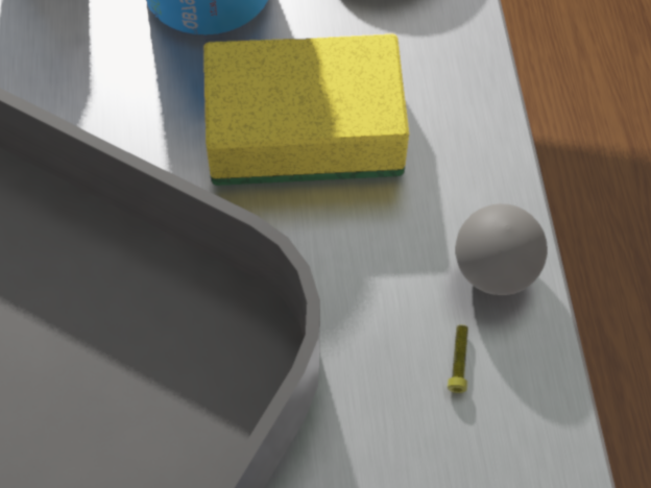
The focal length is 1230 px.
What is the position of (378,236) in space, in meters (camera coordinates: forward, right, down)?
(0.604, 0.026, -0.004)

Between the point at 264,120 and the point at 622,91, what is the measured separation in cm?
104.2

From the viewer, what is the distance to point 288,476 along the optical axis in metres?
0.55

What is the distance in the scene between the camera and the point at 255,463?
1.649 feet

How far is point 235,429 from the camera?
554 mm

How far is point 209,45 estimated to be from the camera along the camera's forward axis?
2.010 ft

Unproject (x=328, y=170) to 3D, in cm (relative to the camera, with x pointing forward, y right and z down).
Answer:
(61.0, 0.1, -3.6)

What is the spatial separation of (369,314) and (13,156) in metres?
0.20

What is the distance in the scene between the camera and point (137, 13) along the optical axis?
0.67m

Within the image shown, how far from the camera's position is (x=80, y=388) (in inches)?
22.12

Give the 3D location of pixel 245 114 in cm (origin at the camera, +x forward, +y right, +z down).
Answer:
(59.3, -3.8, -6.3)

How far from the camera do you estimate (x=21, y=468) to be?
0.54 meters

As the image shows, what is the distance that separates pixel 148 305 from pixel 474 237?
6.13 inches

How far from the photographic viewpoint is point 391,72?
60.6 centimetres

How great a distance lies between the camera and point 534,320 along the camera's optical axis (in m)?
0.58
